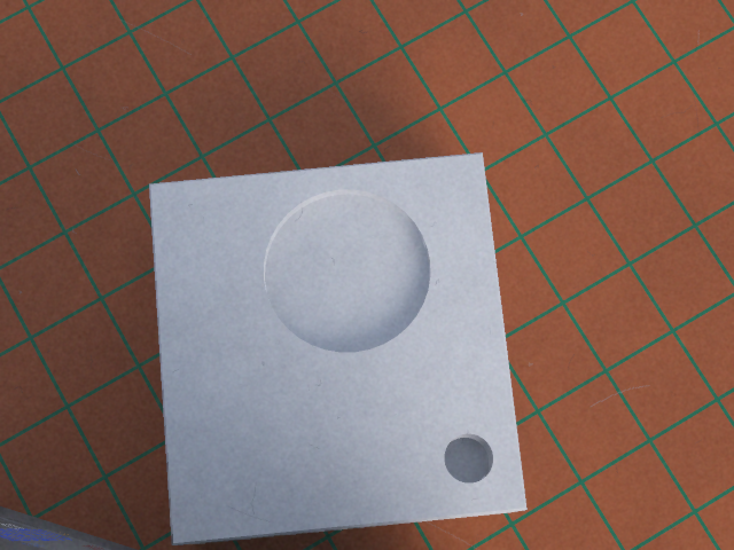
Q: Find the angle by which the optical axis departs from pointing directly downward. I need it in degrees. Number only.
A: 12
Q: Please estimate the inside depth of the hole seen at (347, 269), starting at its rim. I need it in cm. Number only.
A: 0.4
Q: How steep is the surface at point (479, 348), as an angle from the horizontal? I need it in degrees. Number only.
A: 0
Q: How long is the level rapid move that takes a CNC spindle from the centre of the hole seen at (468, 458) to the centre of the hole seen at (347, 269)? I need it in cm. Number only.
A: 5.4
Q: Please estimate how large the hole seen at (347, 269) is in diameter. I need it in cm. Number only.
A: 4.1
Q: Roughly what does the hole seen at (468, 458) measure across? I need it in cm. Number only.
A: 1.2
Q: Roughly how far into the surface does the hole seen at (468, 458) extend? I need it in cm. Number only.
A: 1.1
